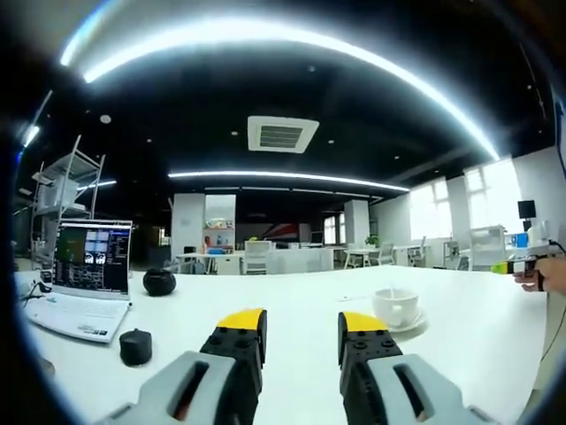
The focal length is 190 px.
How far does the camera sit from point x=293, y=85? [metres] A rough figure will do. 1.7m from the camera.
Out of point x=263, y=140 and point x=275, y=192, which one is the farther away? Probably point x=275, y=192.
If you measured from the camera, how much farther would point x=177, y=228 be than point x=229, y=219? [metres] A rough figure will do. Around 0.7m deeper.
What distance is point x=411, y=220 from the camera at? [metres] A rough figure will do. The camera is 5.1m from point x=411, y=220.
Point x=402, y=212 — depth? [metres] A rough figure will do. About 5.4m.
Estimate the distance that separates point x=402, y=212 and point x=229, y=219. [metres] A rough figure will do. Best guess: 5.2m.
